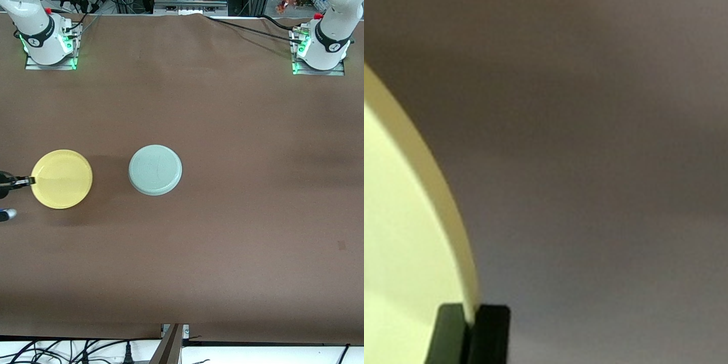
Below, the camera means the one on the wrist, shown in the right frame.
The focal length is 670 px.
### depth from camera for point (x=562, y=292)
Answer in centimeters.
Approx. 29.6 centimeters

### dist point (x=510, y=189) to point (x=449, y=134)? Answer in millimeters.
Approx. 33 millimeters

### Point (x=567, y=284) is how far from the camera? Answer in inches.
Approx. 11.5 inches

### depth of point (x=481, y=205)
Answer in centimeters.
Approx. 27.9 centimeters

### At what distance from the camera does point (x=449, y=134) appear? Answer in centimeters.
Approx. 26.3 centimeters

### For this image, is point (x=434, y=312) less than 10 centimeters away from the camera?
No

